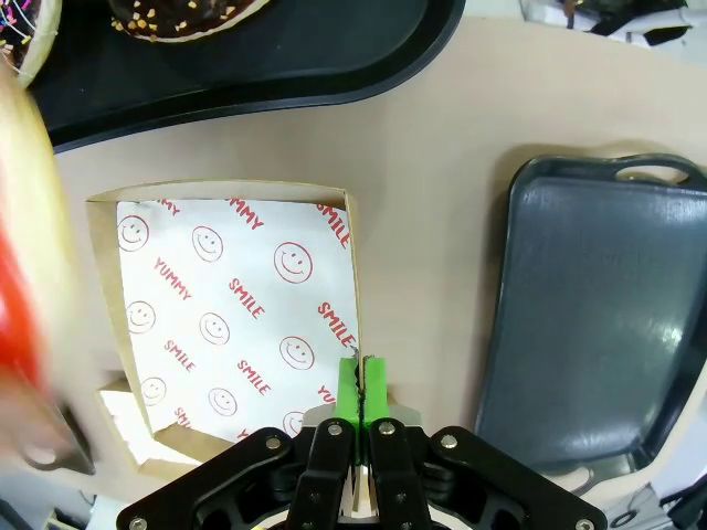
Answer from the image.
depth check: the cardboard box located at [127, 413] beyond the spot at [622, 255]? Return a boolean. True
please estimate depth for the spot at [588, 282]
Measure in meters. 0.312 meters.
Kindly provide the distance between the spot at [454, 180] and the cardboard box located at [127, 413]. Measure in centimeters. 39.7 centimeters.
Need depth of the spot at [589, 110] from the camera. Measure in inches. 9.9 inches.
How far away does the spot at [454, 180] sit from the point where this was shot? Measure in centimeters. 28.1 centimeters.
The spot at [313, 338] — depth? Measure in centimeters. 15.8 centimeters.
